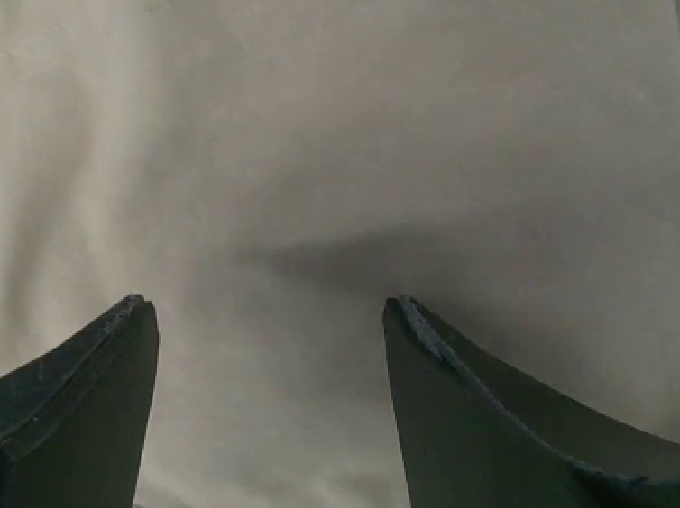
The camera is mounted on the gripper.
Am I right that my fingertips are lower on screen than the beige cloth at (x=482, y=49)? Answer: Yes.
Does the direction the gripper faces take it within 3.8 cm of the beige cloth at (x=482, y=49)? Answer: no
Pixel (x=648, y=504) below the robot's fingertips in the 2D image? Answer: Yes.
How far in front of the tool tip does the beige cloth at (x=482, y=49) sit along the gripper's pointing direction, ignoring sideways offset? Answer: The beige cloth at (x=482, y=49): 3 cm.
